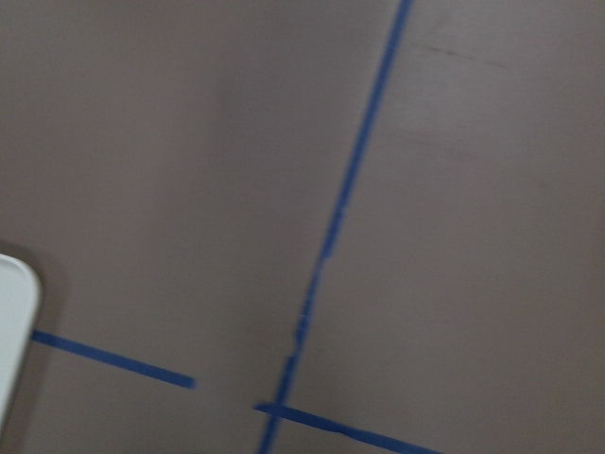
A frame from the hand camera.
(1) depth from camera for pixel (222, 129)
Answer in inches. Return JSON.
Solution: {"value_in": 14.6}
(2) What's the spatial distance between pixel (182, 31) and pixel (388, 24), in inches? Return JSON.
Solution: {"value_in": 6.9}
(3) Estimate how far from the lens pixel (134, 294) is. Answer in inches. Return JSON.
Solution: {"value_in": 14.5}
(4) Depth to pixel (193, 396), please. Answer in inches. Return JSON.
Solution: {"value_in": 14.2}
